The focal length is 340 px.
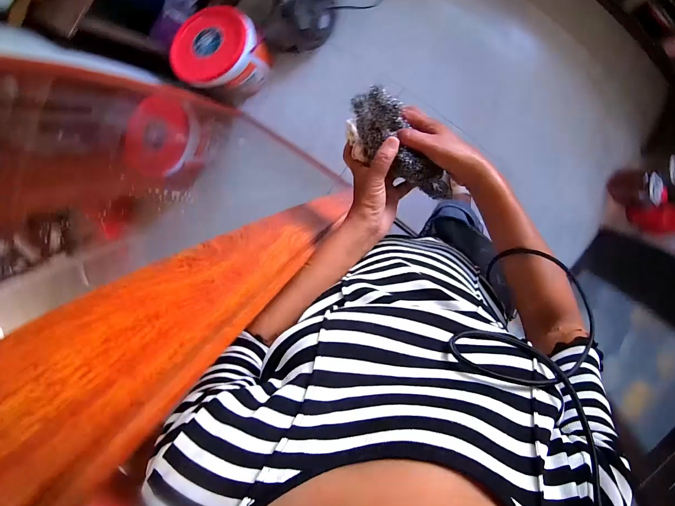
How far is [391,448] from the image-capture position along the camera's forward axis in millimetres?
163

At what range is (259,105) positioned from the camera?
1488 millimetres

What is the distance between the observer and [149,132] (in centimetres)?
110.4

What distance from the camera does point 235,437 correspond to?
0.189m

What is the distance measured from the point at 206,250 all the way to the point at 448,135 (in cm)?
29.9

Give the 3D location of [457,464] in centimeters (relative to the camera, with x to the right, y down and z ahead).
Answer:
(6.7, 11.3, 15.0)

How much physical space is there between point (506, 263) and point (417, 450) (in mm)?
302

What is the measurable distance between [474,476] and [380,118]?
0.363 m

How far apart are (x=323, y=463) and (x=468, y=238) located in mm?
467

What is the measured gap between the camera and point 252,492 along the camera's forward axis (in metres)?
0.154

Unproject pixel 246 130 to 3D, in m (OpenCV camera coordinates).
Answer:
(-0.375, -0.517, 1.327)

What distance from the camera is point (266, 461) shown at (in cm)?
17.3

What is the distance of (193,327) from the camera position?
0.177 m

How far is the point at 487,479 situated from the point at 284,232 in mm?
333

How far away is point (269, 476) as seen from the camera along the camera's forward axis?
0.538 ft

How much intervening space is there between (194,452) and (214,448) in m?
0.015

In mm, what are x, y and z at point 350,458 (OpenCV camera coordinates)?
(8, 114, 165)

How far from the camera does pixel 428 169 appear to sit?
40.2cm
